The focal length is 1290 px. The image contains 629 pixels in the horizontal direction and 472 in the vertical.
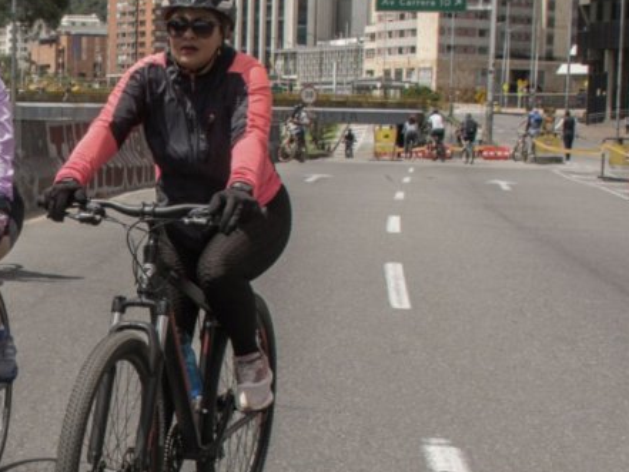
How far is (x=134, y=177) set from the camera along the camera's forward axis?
934 inches

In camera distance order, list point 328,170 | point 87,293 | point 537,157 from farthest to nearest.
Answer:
point 537,157
point 328,170
point 87,293

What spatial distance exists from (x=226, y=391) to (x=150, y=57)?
3.88 ft

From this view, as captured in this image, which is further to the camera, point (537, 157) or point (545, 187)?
point (537, 157)

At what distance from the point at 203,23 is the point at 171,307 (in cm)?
95

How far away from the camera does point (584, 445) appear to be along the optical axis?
226 inches

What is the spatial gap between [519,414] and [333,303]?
372 centimetres

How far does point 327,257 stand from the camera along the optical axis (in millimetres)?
13237

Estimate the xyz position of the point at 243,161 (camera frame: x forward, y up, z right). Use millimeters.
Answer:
(3980, 230, -221)

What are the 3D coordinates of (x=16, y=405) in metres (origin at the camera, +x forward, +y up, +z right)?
(6.06, -0.80, -1.41)

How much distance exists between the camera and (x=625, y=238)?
53.9 ft

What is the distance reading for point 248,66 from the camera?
4.30m

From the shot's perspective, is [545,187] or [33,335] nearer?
[33,335]

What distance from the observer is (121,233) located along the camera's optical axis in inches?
614

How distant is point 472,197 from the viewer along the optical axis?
24.5 m

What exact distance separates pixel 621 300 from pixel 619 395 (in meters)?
3.86

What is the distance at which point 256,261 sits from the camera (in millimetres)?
4193

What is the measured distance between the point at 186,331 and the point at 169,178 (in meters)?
0.51

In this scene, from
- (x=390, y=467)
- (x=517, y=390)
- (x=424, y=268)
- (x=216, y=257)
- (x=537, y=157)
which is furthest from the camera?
(x=537, y=157)

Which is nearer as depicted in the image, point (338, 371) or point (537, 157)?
point (338, 371)

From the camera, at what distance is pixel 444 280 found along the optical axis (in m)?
11.7

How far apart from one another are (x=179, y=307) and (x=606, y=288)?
7.69 m

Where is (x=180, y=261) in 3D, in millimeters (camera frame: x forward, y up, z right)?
(4137, -83, -432)
